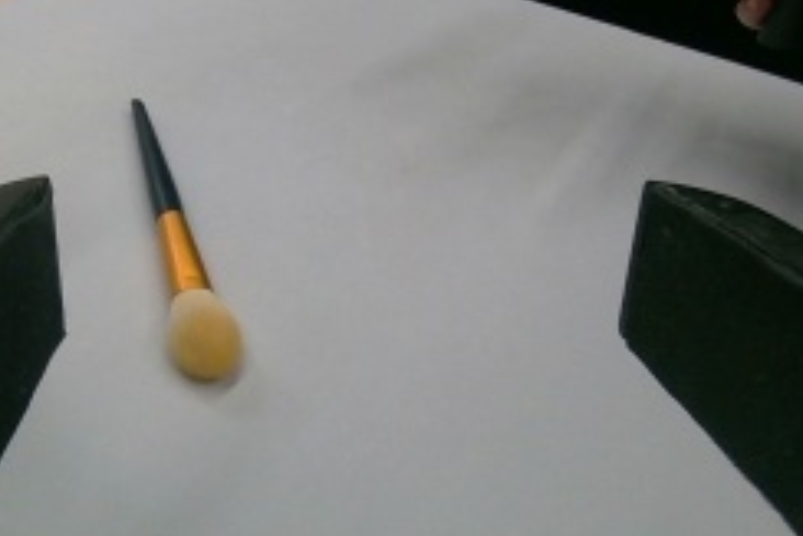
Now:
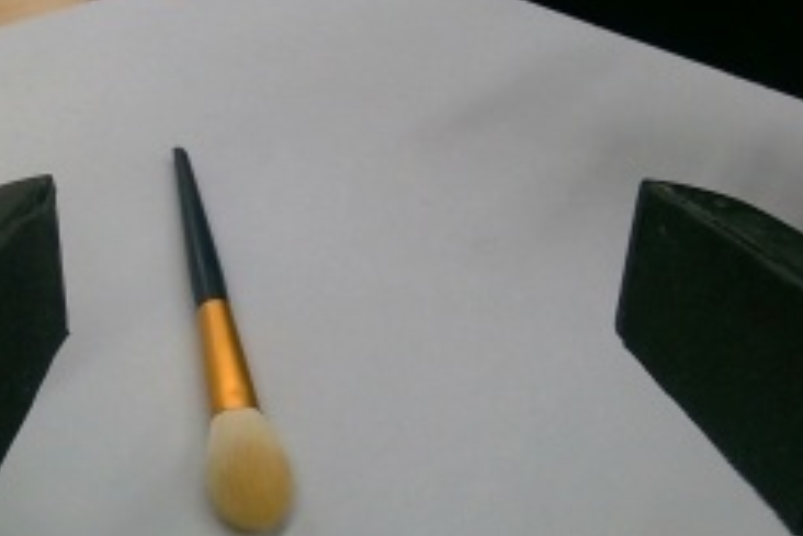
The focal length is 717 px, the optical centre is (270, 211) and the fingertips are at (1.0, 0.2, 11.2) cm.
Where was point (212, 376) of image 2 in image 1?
[171, 268]
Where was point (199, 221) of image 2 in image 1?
[156, 154]
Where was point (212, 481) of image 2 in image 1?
[173, 342]
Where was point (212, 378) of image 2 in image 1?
[171, 269]
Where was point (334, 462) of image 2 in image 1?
[278, 332]
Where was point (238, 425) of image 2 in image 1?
[194, 301]
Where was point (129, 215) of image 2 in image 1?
[94, 155]
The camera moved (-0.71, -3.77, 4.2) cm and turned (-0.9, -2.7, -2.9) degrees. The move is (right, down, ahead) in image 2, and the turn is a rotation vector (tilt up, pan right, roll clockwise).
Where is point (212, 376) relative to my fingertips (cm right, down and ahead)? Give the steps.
In image 1: (171, 268)
Lens distortion: small
Corrected for the turn = (171, 268) rotated by (0.9, 2.7, 2.9) degrees = (203, 252)
Disparity in y = 252 - 376 = -124 px
Pixels from centre = 252 - 211 = 41 px
Depth = (focal length * move down - pixels from centre * move ahead) / disparity = (717 * (-3.77) - 41 * 4.2) / (-124) = (-2703.09 - 172.2) / (-124) = -2875.29 / (-124) = 23.2 cm
Right of the camera = (x - centre x) * depth / focal length = (212 - 270) * 23.2 / 717 = -1.9 cm
Down from the camera = (y - centre y) * depth / focal length = (376 - 211) * 23.2 / 717 = 5.3 cm
From the fingertips = (right, down, depth) - fingertips = (-1.9, 5.3, 23.2) - (1.0, 0.2, 11.2) = (-2.9, 5.1, 12.0) cm
If I closed now, would that point be between the fingertips? no
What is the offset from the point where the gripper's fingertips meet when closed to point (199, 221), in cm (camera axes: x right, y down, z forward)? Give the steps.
In image 1: (156, 154)
Lens distortion: small
Corrected for the turn = (156, 154) rotated by (0.9, 2.7, 2.9) degrees = (194, 138)
Disparity in y = 138 - 221 = -83 px
Pixels from centre = 138 - 211 = -73 px
Depth = (focal length * move down - pixels from centre * move ahead) / disparity = (717 * (-3.77) - (-73) * 4.2) / (-83) = (-2703.09 - (-306.6)) / (-83) = -2396.49 / (-83) = 28.9 cm
Right of the camera = (x - centre x) * depth / focal length = (199 - 270) * 28.9 / 717 = -2.9 cm
Down from the camera = (y - centre y) * depth / focal length = (221 - 211) * 28.9 / 717 = 0.4 cm
From the fingertips = (right, down, depth) - fingertips = (-2.9, 0.4, 28.9) - (1.0, 0.2, 11.2) = (-3.9, 0.2, 17.7) cm
If I closed now, would that point be between the fingertips? no
